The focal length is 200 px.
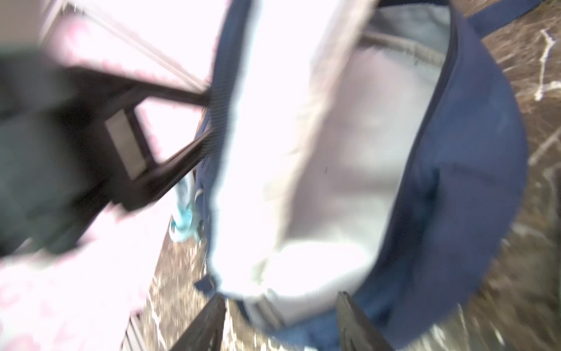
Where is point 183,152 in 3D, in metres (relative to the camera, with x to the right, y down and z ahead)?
(-0.054, -0.013, 0.111)

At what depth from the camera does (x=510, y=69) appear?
0.503 feet

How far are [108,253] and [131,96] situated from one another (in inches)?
26.03

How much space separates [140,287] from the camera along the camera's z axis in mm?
595

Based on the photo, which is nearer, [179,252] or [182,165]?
[182,165]

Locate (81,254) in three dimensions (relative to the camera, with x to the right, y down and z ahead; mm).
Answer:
(-514, 190, 509)

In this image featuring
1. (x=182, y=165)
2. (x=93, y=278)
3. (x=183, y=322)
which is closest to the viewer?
(x=182, y=165)

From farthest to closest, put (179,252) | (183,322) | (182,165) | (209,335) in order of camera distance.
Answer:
1. (179,252)
2. (183,322)
3. (182,165)
4. (209,335)

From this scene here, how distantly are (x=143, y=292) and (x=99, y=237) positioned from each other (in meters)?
0.201

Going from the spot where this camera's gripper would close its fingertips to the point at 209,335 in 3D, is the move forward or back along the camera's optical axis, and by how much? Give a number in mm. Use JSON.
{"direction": "back", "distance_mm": 21}

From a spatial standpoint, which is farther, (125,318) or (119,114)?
(125,318)

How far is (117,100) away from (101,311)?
715 millimetres

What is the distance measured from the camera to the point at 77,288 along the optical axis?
50.5 centimetres

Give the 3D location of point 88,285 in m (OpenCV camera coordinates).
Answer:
(-0.504, 0.271, 0.519)

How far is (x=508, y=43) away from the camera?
159 mm

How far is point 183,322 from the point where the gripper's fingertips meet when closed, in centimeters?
39.2

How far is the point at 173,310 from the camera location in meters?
0.413

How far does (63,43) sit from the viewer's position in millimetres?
505

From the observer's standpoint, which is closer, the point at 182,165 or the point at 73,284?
the point at 182,165

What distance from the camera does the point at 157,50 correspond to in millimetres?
632

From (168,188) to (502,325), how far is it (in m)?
0.214

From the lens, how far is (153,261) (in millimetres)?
623

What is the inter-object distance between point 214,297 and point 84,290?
27.00 inches

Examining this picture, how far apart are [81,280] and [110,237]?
10.9 centimetres

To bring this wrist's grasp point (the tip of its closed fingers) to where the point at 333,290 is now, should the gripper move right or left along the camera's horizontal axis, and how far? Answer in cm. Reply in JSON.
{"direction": "right", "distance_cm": 4.2}

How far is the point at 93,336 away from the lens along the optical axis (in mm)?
521

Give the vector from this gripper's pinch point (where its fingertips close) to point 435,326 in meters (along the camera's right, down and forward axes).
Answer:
(0.114, 0.051, 0.047)
